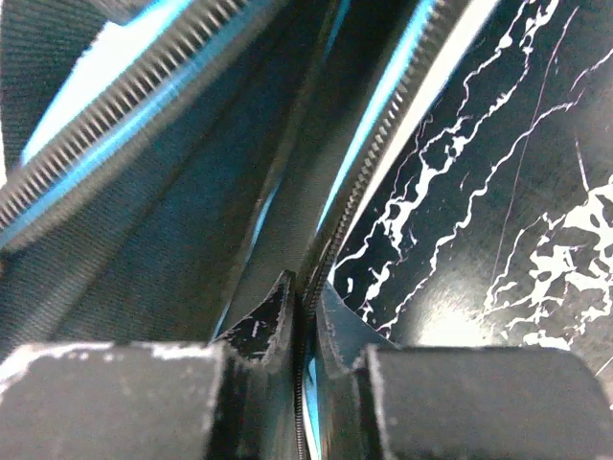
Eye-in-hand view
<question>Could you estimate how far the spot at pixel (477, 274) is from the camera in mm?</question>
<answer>255 millimeters.</answer>
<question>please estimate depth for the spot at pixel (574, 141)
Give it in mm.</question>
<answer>226 millimeters.</answer>
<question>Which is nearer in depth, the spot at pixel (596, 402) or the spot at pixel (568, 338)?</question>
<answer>The spot at pixel (596, 402).</answer>
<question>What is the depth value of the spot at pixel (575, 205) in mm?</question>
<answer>227 millimeters.</answer>
